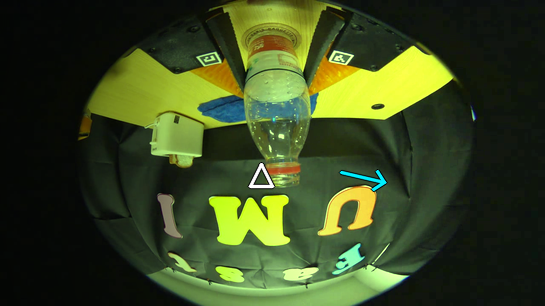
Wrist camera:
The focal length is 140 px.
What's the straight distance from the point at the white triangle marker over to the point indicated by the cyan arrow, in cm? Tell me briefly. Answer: Approximately 54.2 centimeters.
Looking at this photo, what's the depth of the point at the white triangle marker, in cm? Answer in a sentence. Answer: I'd say 49.1 centimeters.
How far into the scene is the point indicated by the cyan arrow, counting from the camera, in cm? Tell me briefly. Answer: About 44.1 centimeters.
